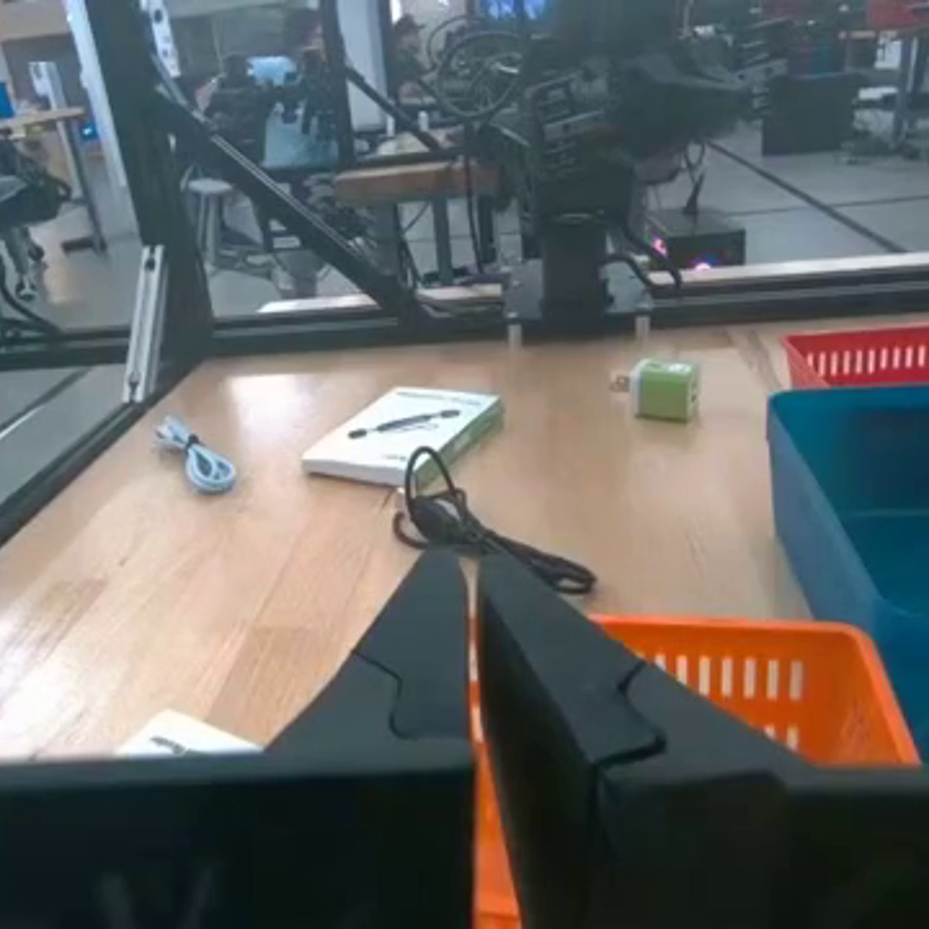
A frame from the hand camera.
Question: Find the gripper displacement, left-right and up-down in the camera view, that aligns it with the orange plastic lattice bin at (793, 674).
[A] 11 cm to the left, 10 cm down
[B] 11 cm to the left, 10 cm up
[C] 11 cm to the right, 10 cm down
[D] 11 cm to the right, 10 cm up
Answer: C

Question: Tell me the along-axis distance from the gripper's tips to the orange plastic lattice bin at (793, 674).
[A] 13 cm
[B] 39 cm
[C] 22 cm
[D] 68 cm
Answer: A

